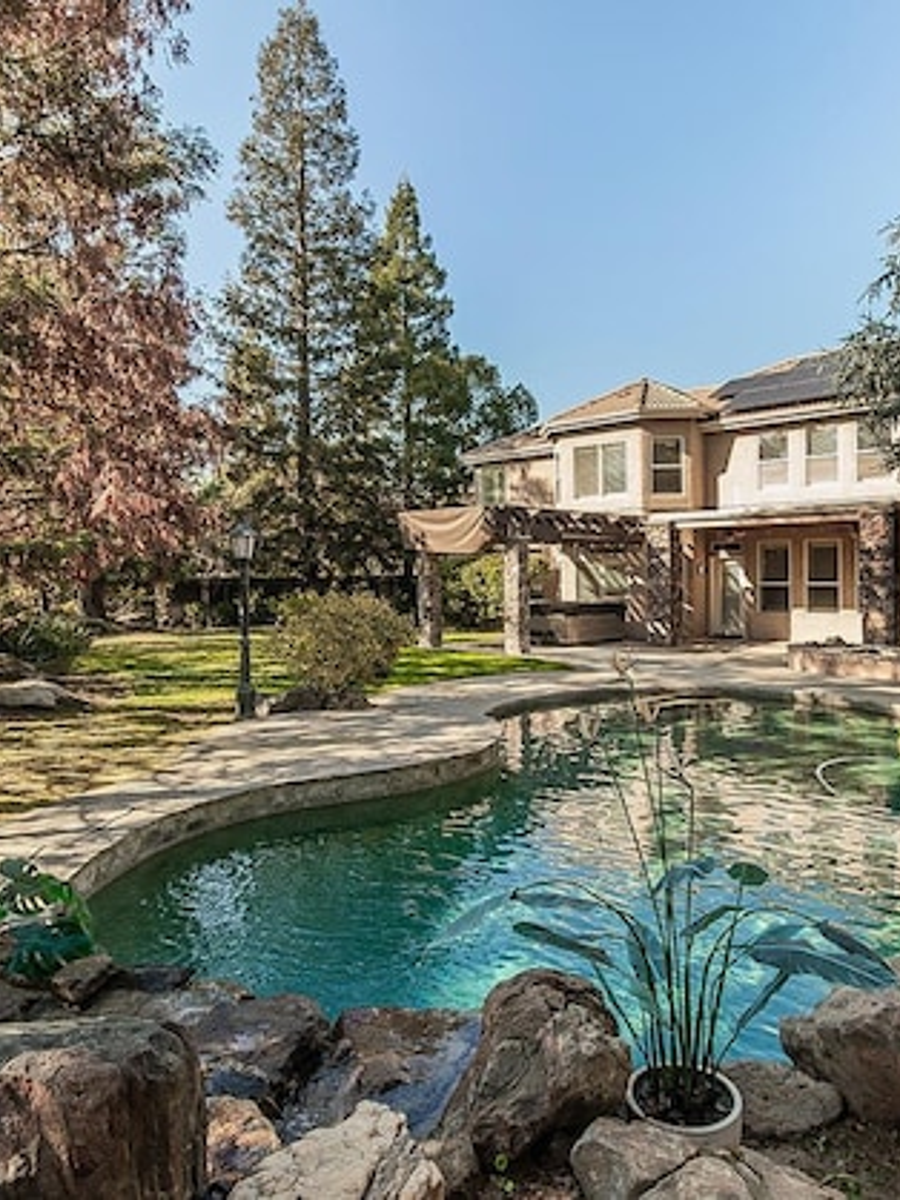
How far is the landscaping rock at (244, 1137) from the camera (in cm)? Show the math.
Endpoints: (225, 1095), (225, 1192)
True span ~ 29.3 cm
Span in the image = 1192 - 1095 = 97 px
Focal length ~ 860 px
Distance = focal length * true span / span in the image = 860 * 29.3 / 97 = 259.8 cm
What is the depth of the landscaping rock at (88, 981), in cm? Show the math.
Endpoints: (58, 1000), (111, 956)
True span ~ 31.5 cm
Span in the image = sqrt((111 - 58)**2 + (1000 - 956)**2) = 69 px
Distance = focal length * true span / span in the image = 860 * 31.5 / 69 = 392.6 cm
